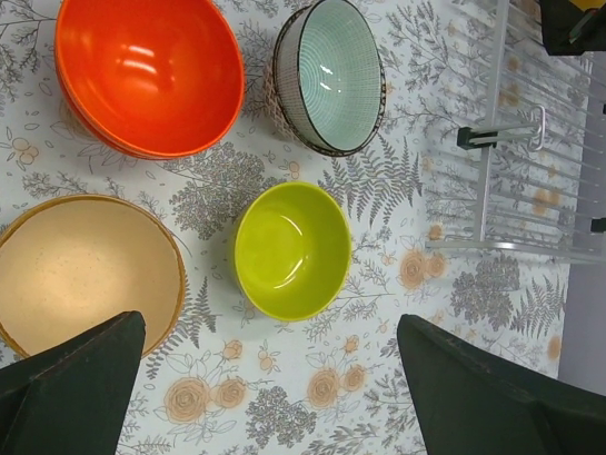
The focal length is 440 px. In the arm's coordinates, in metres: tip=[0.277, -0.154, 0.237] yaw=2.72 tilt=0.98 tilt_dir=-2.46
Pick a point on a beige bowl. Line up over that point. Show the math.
Beige bowl: pixel (80, 260)
Spot straight below the gripper: (118, 284)
Offset right in the image ≈ -0.026 m
Offset up in the image ≈ 0.018 m
Image right, in the arm's axes = (cos(yaw), sin(yaw)) = (cos(2.72), sin(2.72)) = (-0.912, 0.409)
Image up, in the arm's axes = (-sin(yaw), cos(yaw)) = (-0.409, -0.912)
Move = offset right × image right + offset up × image up = -0.026 × (-0.912, 0.409) + 0.018 × (-0.409, -0.912) = (0.016, -0.027) m
New position = tip + move = (0.277, -0.154) + (0.016, -0.027) = (0.293, -0.181) m
Distance to move = √(0.016² + (-0.027)²) = 0.031 m
Already lined up (within 0.02 m)? 0.031 ≥ 0.02, so no
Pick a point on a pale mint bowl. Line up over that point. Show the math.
Pale mint bowl: pixel (328, 66)
Spot straight below the gripper: (118, 284)
Offset right in the image ≈ 0.159 m
Offset up in the image ≈ 0.179 m
Image right, in the arm's axes = (cos(yaw), sin(yaw)) = (cos(2.72), sin(2.72)) = (-0.912, 0.409)
Image up, in the arm's axes = (-sin(yaw), cos(yaw)) = (-0.409, -0.912)
Move = offset right × image right + offset up × image up = 0.159 × (-0.912, 0.409) + 0.179 × (-0.409, -0.912) = (-0.218, -0.098) m
New position = tip + move = (0.277, -0.154) + (-0.218, -0.098) = (0.059, -0.252) m
Distance to move = √((-0.218)² + (-0.098)²) = 0.239 m
Already lined up (within 0.02 m)? 0.239 ≥ 0.02, so no
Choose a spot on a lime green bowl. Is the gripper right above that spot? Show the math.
Lime green bowl: pixel (294, 239)
Spot straight below the gripper: (118, 284)
Offset right in the image ≈ 0.157 m
Offset up in the image ≈ 0.036 m
Image right, in the arm's axes = (cos(yaw), sin(yaw)) = (cos(2.72), sin(2.72)) = (-0.912, 0.409)
Image up, in the arm's axes = (-sin(yaw), cos(yaw)) = (-0.409, -0.912)
Move = offset right × image right + offset up × image up = 0.157 × (-0.912, 0.409) + 0.036 × (-0.409, -0.912) = (-0.158, 0.031) m
New position = tip + move = (0.277, -0.154) + (-0.158, 0.031) = (0.119, -0.123) m
Distance to move = √((-0.158)² + 0.031²) = 0.161 m
Lined up (within 0.02 m)? 0.161 ≥ 0.02, so no
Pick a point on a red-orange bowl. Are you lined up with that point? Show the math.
Red-orange bowl: pixel (150, 69)
Spot straight below the gripper: (118, 284)
Offset right in the image ≈ 0.011 m
Offset up in the image ≈ 0.143 m
Image right, in the arm's axes = (cos(yaw), sin(yaw)) = (cos(2.72), sin(2.72)) = (-0.912, 0.409)
Image up, in the arm's axes = (-sin(yaw), cos(yaw)) = (-0.409, -0.912)
Move = offset right × image right + offset up × image up = 0.011 × (-0.912, 0.409) + 0.143 × (-0.409, -0.912) = (-0.069, -0.126) m
New position = tip + move = (0.277, -0.154) + (-0.069, -0.126) = (0.208, -0.280) m
Distance to move = √((-0.069)² + (-0.126)²) = 0.144 m
Lined up (within 0.02 m)? 0.144 ≥ 0.02, so no
